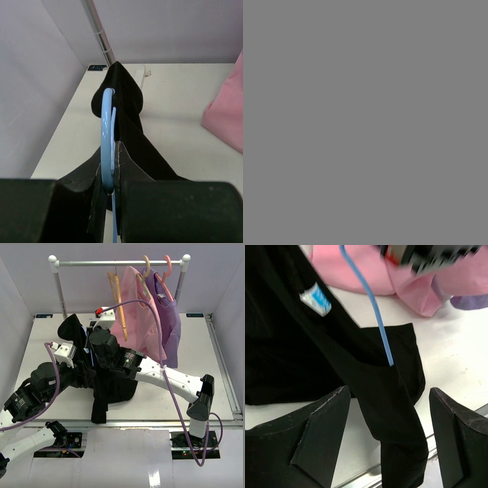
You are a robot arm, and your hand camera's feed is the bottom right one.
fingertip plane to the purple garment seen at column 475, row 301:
33.8 centimetres.
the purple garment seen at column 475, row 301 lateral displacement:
Right by 19.2 centimetres.
